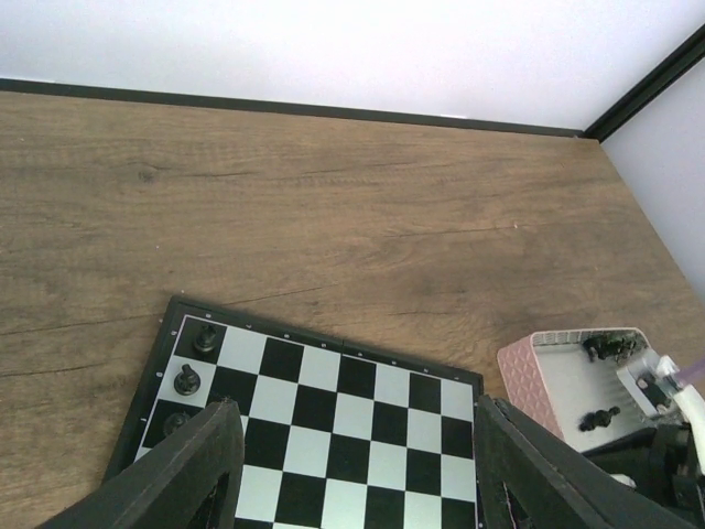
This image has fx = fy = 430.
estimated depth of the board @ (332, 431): 32.8 cm.
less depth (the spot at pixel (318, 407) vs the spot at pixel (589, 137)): The spot at pixel (318, 407).
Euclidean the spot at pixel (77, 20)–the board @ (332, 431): 41.6 cm.
